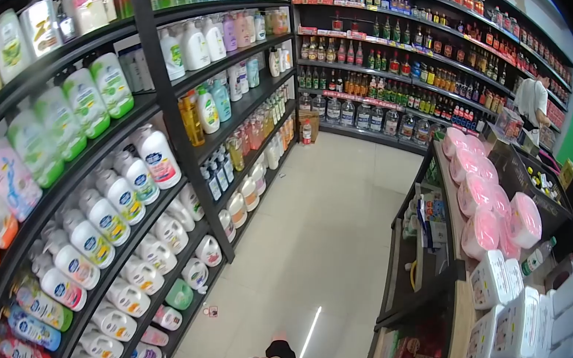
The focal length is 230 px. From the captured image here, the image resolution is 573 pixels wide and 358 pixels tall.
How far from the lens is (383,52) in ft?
5.83

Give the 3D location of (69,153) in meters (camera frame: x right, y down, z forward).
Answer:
(-0.548, -0.081, 0.373)

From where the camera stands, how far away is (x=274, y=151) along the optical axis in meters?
1.83

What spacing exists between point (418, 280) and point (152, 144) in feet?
3.85

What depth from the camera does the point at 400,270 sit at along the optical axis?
116.2 centimetres

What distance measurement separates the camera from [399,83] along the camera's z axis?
1844mm

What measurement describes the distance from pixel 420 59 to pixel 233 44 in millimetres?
1682

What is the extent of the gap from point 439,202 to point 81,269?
1560mm

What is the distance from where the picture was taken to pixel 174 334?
90.2cm

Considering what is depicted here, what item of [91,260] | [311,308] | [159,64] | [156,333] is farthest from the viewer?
[311,308]

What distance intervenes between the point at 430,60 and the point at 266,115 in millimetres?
1630

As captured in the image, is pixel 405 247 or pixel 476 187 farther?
pixel 405 247

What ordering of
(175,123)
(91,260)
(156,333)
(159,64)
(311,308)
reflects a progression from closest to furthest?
(91,260) → (159,64) → (175,123) → (156,333) → (311,308)

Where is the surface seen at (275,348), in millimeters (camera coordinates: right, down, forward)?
(-36, 872, 924)

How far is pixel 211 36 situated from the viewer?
32.10 inches

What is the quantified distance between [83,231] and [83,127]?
30.1 cm

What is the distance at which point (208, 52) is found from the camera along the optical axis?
0.84 meters

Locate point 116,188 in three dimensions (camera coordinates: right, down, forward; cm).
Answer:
(-54.0, 2.0, 57.0)

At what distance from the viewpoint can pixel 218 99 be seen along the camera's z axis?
102.9 cm

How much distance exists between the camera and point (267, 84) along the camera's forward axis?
5.068 ft

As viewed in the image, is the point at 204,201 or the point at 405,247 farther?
the point at 405,247

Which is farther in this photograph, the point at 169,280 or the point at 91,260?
the point at 169,280

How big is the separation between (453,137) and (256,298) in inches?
55.52
